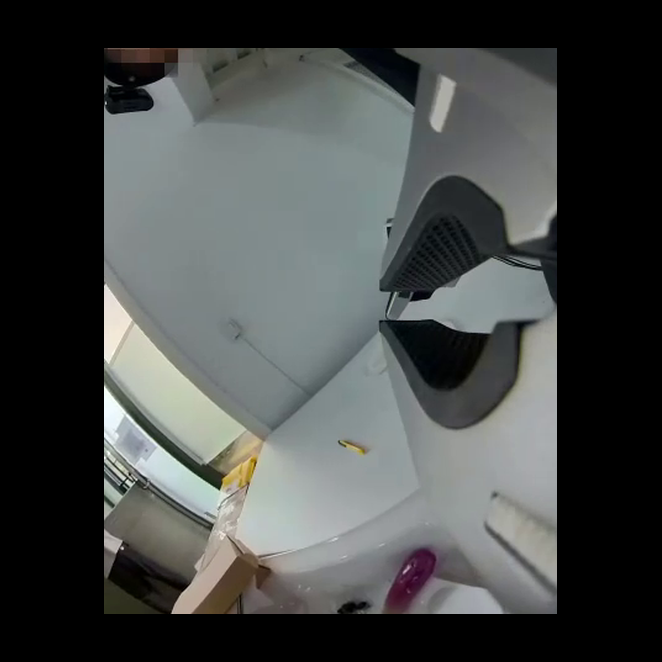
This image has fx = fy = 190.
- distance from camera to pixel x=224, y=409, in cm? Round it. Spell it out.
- Eighty-three centimetres
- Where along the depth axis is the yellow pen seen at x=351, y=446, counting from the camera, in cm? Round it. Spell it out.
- Forty-four centimetres
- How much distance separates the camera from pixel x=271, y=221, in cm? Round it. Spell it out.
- Seventy-six centimetres
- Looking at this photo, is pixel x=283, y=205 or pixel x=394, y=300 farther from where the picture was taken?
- Pixel x=283, y=205
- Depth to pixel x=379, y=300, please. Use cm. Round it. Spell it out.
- Ninety-two centimetres
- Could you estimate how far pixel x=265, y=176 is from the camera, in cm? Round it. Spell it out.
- Seventy-one centimetres
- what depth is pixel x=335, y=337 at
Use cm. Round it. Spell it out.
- Ninety centimetres
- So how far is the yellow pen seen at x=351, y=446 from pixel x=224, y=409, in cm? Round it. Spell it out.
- Seventy-one centimetres
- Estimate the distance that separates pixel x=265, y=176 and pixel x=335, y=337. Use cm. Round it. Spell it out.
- Ninety centimetres
